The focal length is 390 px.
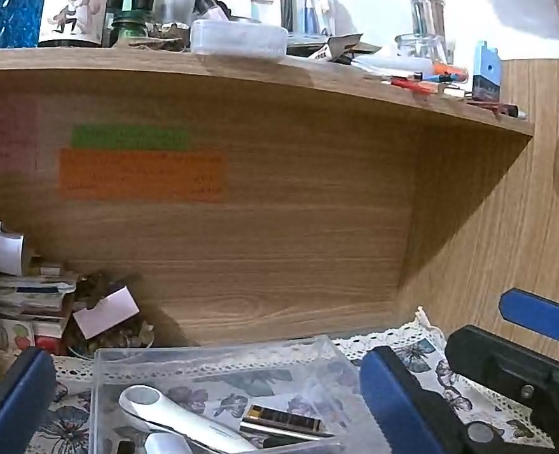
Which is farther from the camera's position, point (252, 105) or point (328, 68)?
point (252, 105)

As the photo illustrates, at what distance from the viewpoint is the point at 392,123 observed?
57.1 centimetres

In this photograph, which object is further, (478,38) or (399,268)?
(399,268)

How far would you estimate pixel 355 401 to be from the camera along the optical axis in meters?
0.368

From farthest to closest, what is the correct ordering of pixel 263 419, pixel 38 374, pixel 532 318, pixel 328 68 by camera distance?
pixel 263 419 > pixel 328 68 > pixel 532 318 > pixel 38 374

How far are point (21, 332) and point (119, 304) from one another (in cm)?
11.9

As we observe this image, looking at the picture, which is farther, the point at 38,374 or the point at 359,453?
the point at 359,453

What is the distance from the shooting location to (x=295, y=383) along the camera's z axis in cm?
46.7

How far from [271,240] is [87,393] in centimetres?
31.4

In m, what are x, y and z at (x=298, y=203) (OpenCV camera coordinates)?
(0.027, -0.033, 0.548)

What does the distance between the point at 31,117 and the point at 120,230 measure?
183 millimetres

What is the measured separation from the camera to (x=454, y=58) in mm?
461

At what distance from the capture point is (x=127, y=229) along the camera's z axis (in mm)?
465

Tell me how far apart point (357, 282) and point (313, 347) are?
0.209 metres

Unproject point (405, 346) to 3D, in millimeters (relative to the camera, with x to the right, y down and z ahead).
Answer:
(199, 179, 562)

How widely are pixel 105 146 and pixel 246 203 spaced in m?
0.198

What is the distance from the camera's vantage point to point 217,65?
0.248 metres

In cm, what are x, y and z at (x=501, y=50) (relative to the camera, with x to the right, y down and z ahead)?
(34.5, -26.0, 47.5)

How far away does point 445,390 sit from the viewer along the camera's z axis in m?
0.469

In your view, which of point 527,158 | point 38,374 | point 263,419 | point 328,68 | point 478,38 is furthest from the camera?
point 478,38

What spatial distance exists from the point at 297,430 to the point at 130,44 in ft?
1.245

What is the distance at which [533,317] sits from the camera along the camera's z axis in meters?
0.184

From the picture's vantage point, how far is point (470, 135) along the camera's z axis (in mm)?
502
